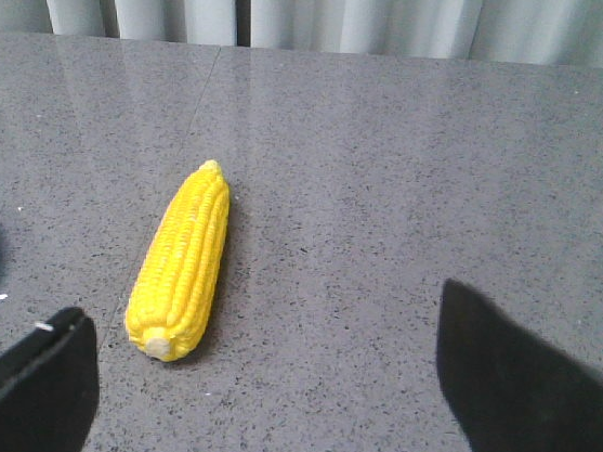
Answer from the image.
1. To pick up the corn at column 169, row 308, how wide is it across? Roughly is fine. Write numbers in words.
Five centimetres
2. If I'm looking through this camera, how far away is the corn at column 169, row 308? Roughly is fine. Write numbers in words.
Thirty centimetres
